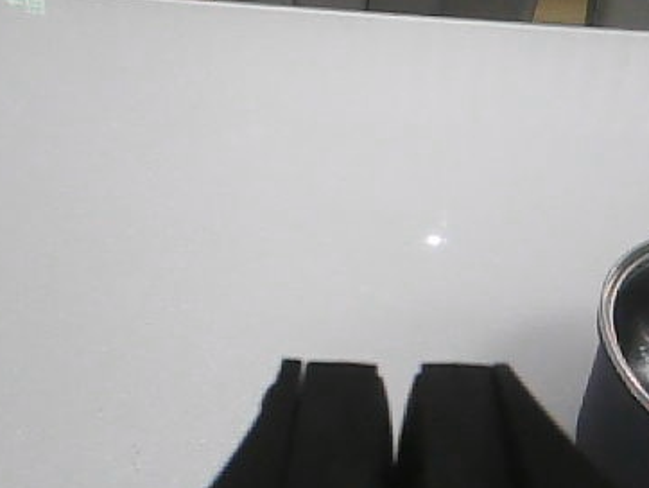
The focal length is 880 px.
* **larger camera distance the point at (22, 286) or the point at (631, 207):** the point at (631, 207)
* **the point at (597, 112) z-depth:** 0.712 meters
* **the point at (112, 246) distance from the point at (22, 286):** 0.056 meters
* **distance from the point at (597, 112) to the point at (29, 427):** 0.499 meters
